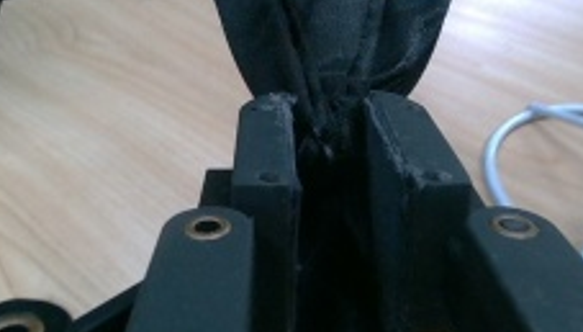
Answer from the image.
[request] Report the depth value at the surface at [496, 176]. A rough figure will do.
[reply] 27 centimeters
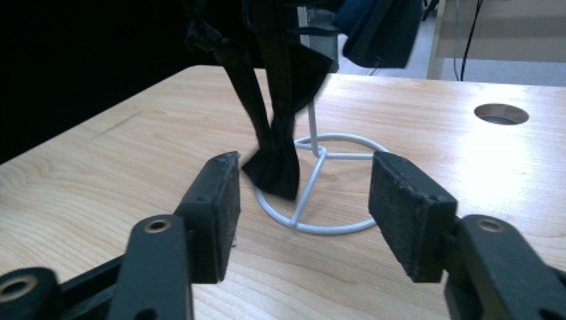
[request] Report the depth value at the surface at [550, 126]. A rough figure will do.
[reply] 29 centimeters
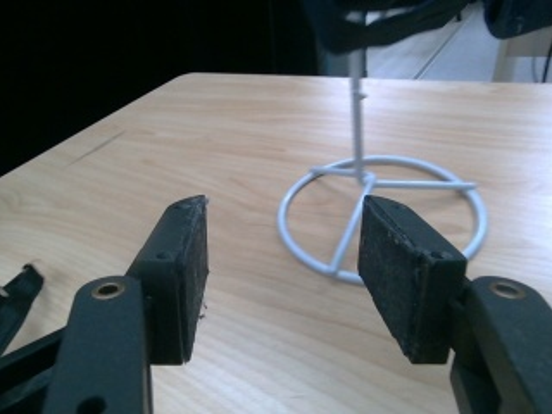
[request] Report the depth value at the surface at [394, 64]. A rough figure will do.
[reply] 227 centimeters
